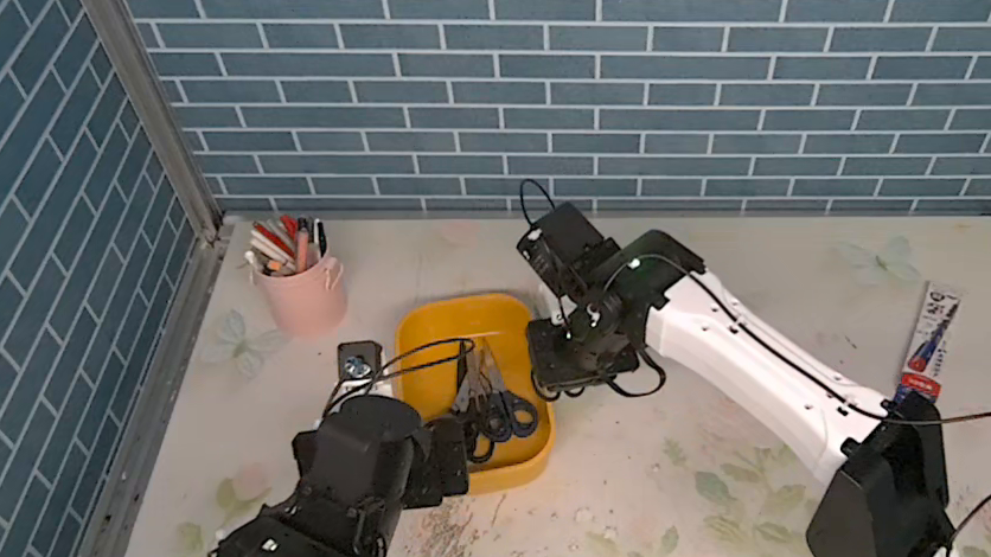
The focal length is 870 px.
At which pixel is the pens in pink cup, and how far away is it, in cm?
(287, 245), 106.4 cm
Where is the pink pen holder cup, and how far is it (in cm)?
(311, 302), 107.1 cm
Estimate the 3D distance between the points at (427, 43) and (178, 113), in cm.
34.8
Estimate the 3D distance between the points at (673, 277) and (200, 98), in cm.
76.2
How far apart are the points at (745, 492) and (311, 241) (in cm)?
58.7
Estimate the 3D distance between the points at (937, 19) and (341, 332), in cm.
82.0
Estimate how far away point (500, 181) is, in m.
1.226
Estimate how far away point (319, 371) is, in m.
1.071
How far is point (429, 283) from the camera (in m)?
1.159
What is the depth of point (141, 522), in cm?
94.7
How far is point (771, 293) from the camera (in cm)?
114.8
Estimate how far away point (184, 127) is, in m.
1.143
